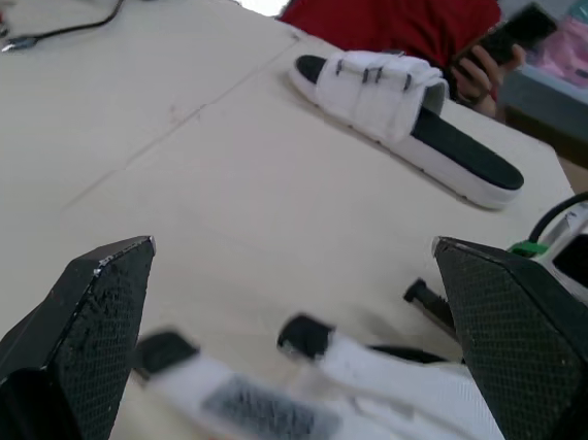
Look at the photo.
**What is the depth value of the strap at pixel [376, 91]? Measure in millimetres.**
Around 382 millimetres.

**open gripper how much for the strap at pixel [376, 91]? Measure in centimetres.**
Around 8.1 centimetres.

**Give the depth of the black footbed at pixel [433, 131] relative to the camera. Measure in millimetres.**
Around 400 millimetres.

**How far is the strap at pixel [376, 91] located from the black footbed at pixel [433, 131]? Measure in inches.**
Around 2.9 inches.

